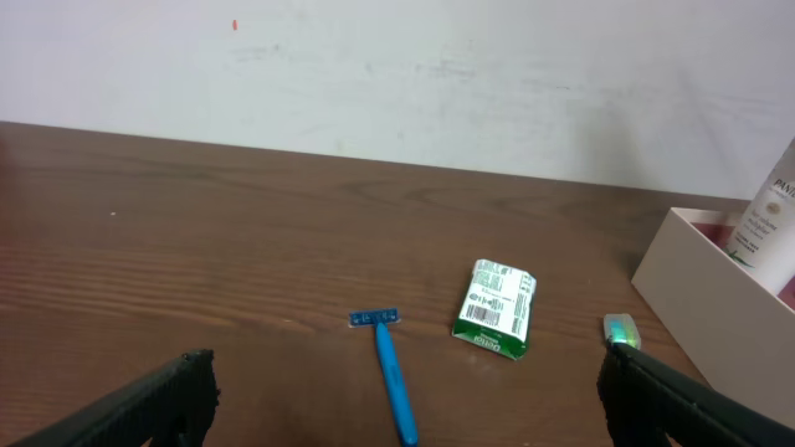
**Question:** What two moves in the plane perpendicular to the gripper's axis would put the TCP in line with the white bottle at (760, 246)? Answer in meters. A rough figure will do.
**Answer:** right by 0.27 meters, down by 0.08 meters

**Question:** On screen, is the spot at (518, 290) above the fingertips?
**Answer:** yes

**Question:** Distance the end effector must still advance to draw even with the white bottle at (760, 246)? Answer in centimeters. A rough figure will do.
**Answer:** 19 centimeters

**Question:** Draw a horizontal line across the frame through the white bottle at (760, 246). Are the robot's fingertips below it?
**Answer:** yes

